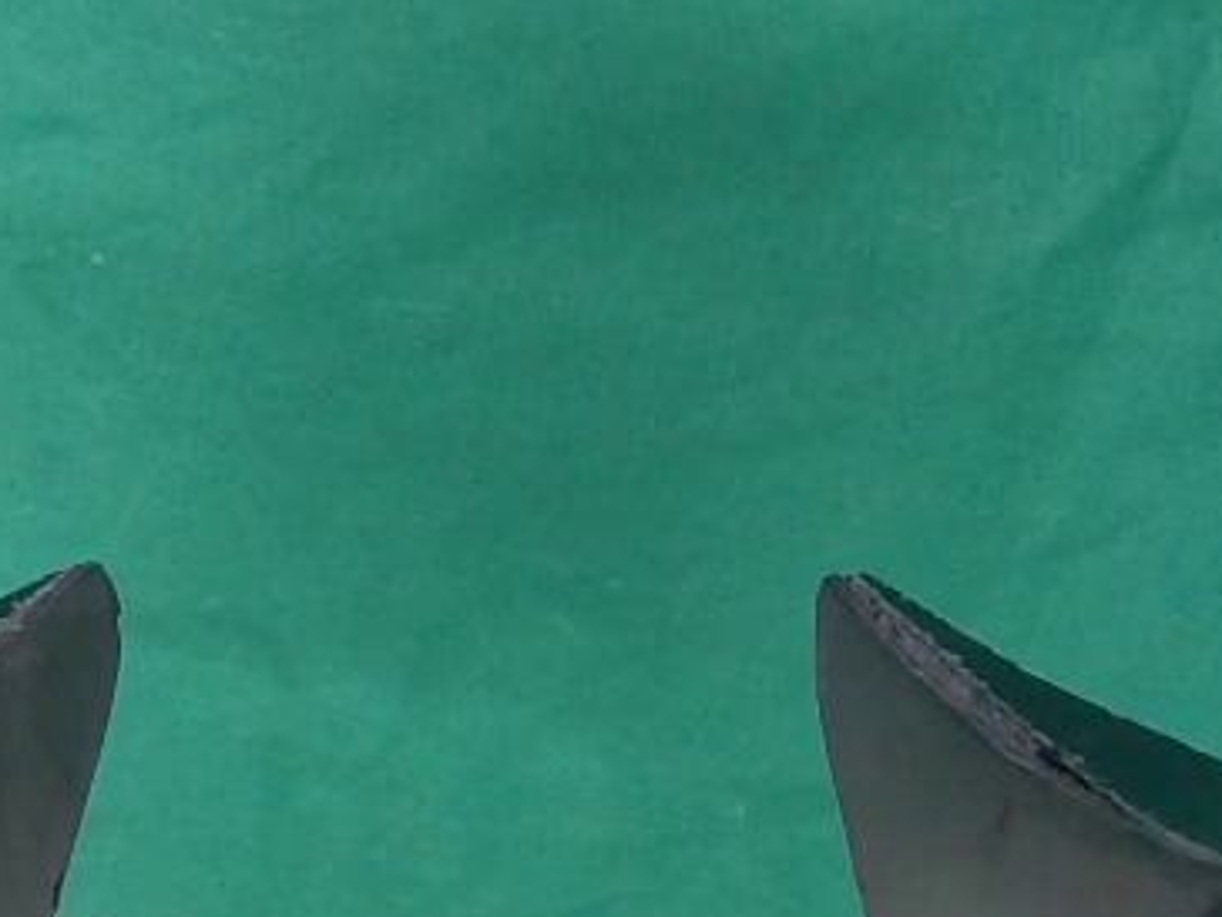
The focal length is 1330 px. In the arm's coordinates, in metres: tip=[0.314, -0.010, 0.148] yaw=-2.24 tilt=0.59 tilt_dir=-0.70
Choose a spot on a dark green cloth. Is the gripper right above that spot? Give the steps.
Dark green cloth: pixel (488, 152)
Where the gripper would land: (487, 346)
Offset right in the picture ≈ 0.001 m
Offset up in the picture ≈ 0.039 m
Picture right, in the arm's axes = (cos(yaw), sin(yaw)) = (cos(-2.24), sin(-2.24)) = (-0.620, -0.784)
Picture up, in the arm's axes = (-sin(yaw), cos(yaw)) = (0.784, -0.620)
Move = offset right × picture right + offset up × picture up = 0.001 × (-0.620, -0.784) + 0.039 × (0.784, -0.620) = (0.030, -0.025) m
Target = tip + move = (0.314, -0.010) + (0.030, -0.025) = (0.344, -0.035) m
Distance to move = √(0.030² + (-0.025)²) = 0.039 m
Lined up (within 0.02 m)? 0.039 ≥ 0.02, so no
